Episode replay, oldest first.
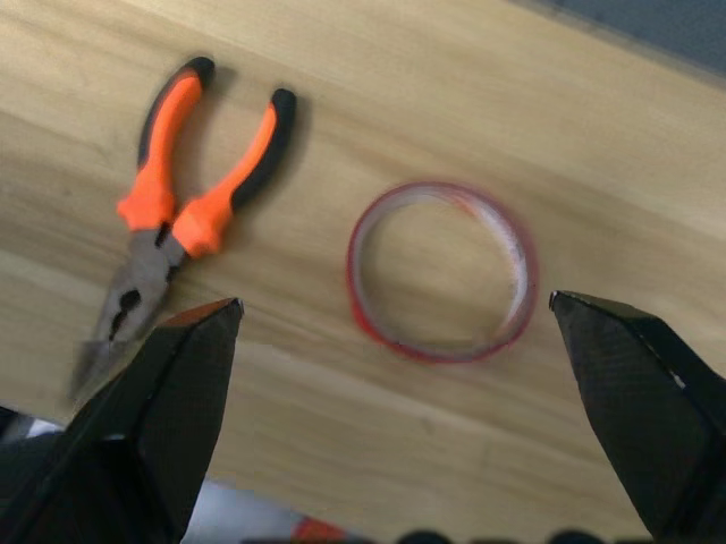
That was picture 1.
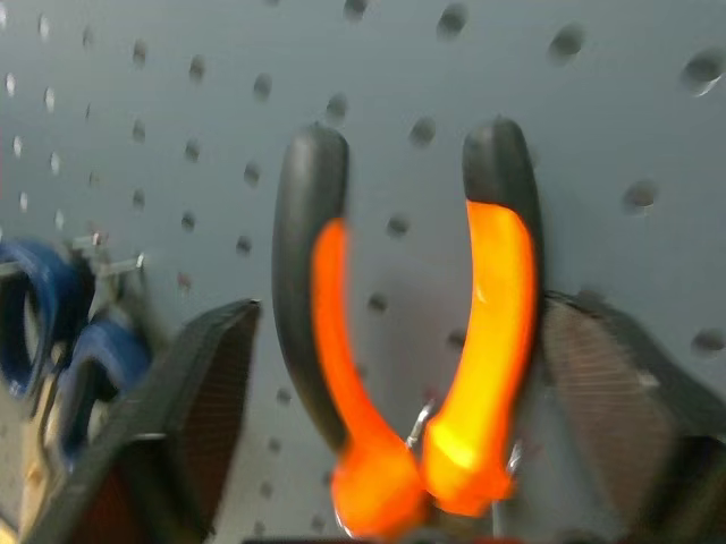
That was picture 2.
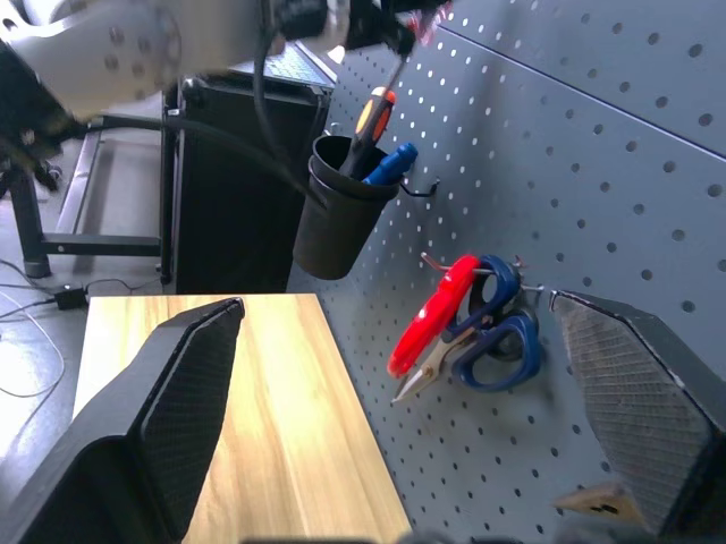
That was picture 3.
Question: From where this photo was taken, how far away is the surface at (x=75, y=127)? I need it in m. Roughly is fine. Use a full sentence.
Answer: From where the picture was taken, the surface at (x=75, y=127) is about 0.23 m away.

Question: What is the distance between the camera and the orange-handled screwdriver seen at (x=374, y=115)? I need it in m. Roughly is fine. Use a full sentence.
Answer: The photo places the orange-handled screwdriver seen at (x=374, y=115) at a depth of 0.35 m.

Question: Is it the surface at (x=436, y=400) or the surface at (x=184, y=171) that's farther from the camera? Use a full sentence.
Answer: Between the surface at (x=436, y=400) and the surface at (x=184, y=171), the more distant from the lens is the surface at (x=184, y=171).

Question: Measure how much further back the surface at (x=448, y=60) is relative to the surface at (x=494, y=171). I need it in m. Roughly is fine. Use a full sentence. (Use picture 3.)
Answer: The depth gap between the surface at (x=494, y=171) and the farther surface at (x=448, y=60) is 0.05 m.

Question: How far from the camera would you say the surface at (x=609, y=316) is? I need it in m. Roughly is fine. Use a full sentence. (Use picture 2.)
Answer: Relative to the camera, the surface at (x=609, y=316) sits at a depth of 0.08 m.

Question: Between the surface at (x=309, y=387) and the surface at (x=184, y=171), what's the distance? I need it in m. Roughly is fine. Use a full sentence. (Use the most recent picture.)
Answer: The real-world distance between the surface at (x=309, y=387) and the surface at (x=184, y=171) is approximately 0.41 m.

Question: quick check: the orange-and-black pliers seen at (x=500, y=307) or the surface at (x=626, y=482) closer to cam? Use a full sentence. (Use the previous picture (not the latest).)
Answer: From the camera's viewpoint, the closer of the orange-and-black pliers seen at (x=500, y=307) and the surface at (x=626, y=482) is the surface at (x=626, y=482).

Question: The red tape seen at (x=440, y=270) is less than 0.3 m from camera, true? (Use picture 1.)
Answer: Yes

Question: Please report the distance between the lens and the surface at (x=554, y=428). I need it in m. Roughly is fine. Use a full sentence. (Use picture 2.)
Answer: The estimated depth of the surface at (x=554, y=428) from the camera is 0.11 m.

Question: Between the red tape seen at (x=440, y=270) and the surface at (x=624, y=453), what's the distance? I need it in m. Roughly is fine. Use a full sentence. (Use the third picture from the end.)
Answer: The distance separating the red tape seen at (x=440, y=270) and the surface at (x=624, y=453) is roughly 0.14 m.

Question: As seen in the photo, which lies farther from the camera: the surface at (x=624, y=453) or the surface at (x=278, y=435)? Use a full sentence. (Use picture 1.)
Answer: Between the surface at (x=278, y=435) and the surface at (x=624, y=453), the one that lies farther from the camera is the surface at (x=278, y=435).

